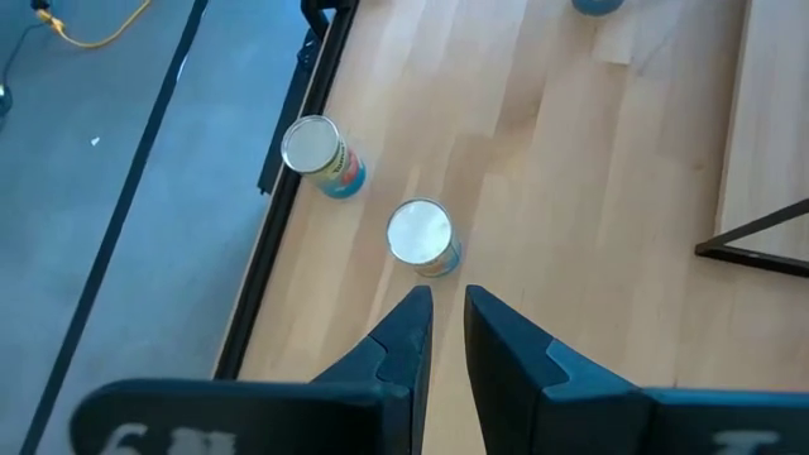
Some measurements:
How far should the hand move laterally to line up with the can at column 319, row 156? Left 0.111 meters.
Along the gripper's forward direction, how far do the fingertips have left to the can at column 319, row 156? Approximately 0.360 meters.
